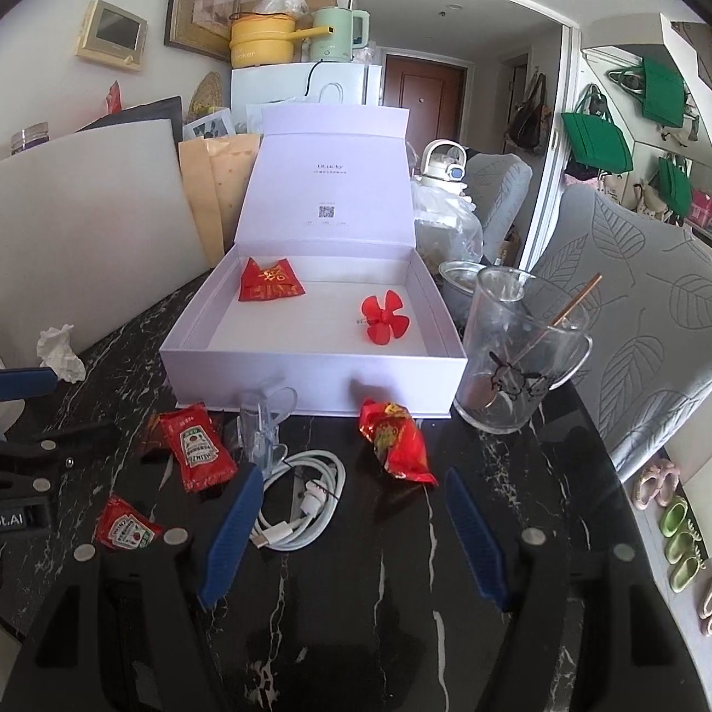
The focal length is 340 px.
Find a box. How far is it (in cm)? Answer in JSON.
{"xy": [328, 204], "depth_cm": 39.0}
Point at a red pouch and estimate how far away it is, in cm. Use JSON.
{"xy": [386, 424], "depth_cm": 21.4}
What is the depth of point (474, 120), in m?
2.674
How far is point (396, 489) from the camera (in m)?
0.214
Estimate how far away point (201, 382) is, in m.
0.233
